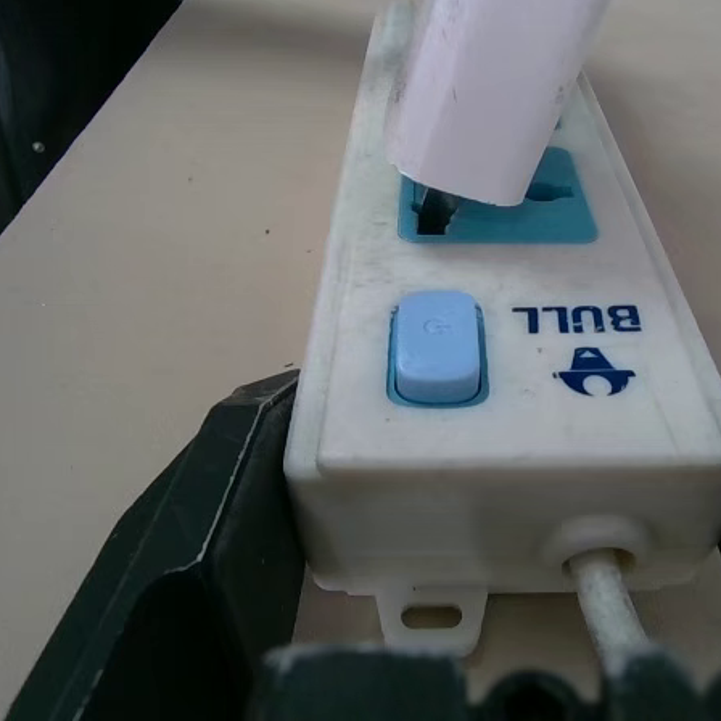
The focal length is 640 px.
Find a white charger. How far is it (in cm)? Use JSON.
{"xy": [491, 63], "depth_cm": 8.2}
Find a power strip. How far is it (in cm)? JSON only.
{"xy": [510, 370], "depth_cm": 8.2}
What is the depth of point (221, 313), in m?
0.133
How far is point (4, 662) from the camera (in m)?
0.081
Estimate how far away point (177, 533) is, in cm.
6.0
